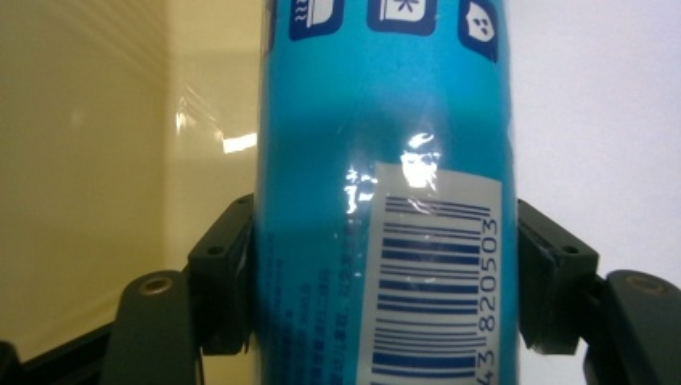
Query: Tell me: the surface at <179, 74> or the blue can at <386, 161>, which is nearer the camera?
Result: The blue can at <386, 161> is nearer.
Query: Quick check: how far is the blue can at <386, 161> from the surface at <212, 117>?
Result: roughly 223 millimetres
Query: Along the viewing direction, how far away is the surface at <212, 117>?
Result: The depth is 252 millimetres.
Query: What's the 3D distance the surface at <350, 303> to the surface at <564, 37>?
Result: ~329 millimetres
